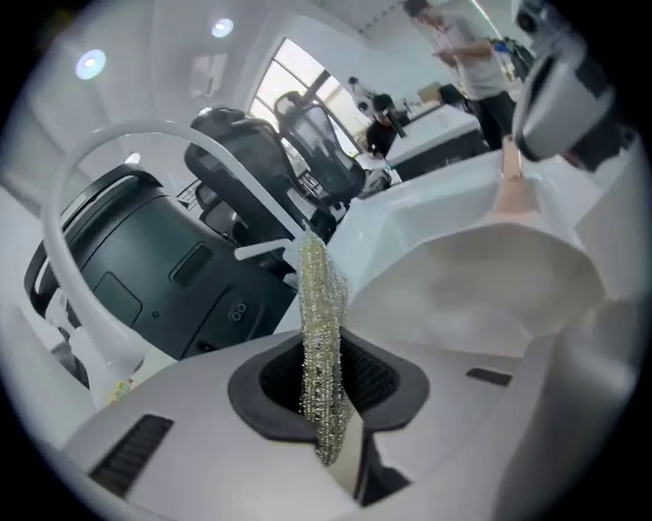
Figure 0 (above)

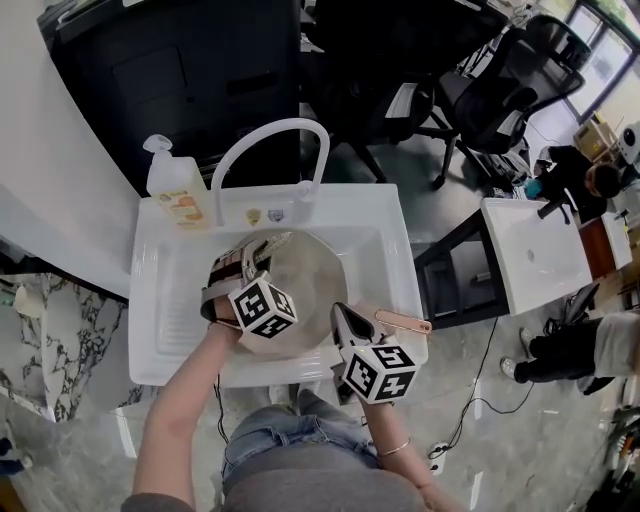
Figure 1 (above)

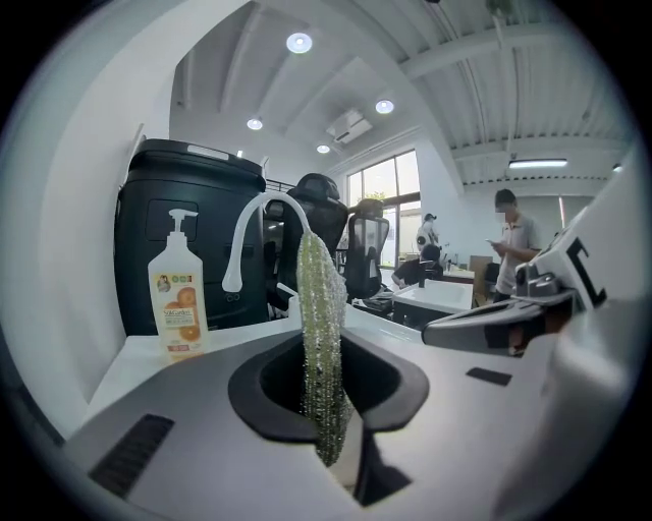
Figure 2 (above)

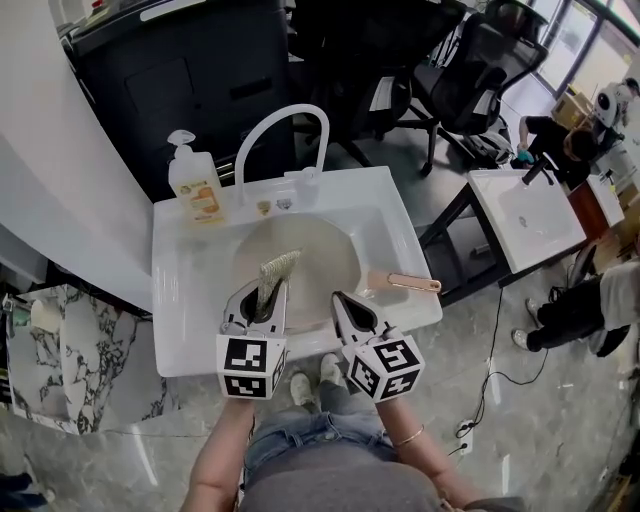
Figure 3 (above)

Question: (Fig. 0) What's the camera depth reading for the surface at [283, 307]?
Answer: 463 millimeters

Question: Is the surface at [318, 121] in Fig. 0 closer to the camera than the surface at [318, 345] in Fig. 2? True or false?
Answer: False

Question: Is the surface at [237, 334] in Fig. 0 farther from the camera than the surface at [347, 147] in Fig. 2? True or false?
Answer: False

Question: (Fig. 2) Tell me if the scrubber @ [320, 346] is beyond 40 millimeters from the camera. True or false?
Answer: True

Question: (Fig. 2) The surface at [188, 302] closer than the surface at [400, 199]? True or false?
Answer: True

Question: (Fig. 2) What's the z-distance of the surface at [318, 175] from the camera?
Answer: 810 millimeters

